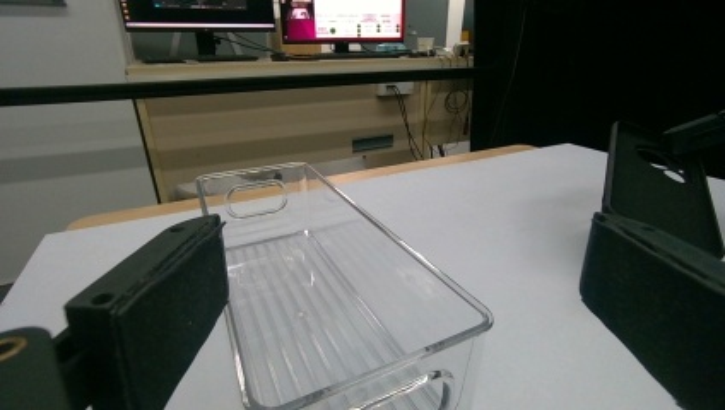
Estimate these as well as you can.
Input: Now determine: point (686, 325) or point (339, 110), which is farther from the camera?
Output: Point (339, 110)
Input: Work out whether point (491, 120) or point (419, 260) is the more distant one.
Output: Point (491, 120)
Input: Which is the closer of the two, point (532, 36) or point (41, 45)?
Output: Point (41, 45)
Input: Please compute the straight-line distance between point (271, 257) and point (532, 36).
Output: 1498 mm
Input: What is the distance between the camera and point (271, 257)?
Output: 338 mm
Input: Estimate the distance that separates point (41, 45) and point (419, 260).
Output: 1385 mm
